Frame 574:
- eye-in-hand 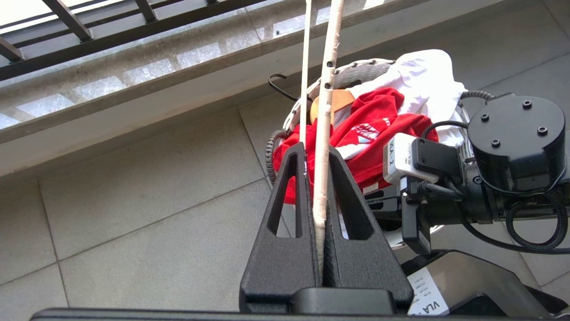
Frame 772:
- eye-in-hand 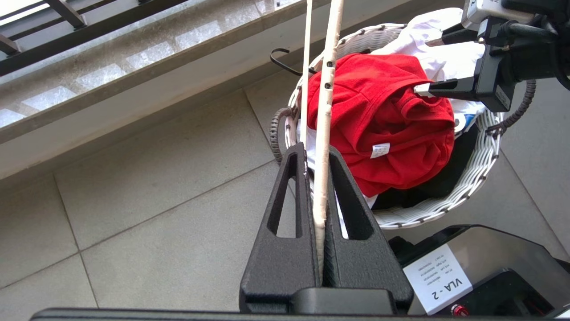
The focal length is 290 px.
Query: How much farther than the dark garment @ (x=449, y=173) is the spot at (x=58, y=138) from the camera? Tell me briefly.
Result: 16.3 centimetres more distance.
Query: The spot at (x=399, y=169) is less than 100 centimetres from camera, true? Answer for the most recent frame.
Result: yes
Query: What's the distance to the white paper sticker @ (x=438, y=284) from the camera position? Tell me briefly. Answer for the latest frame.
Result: 54.5 centimetres.
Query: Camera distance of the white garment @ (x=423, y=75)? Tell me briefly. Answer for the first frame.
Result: 58.7 centimetres, roughly.
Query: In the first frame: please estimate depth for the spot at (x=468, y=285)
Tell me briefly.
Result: About 58.3 centimetres.
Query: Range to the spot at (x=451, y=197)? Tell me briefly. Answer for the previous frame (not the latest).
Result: The depth is 32.6 centimetres.
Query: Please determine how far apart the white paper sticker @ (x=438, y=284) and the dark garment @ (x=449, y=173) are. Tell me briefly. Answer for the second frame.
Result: About 20.9 centimetres apart.
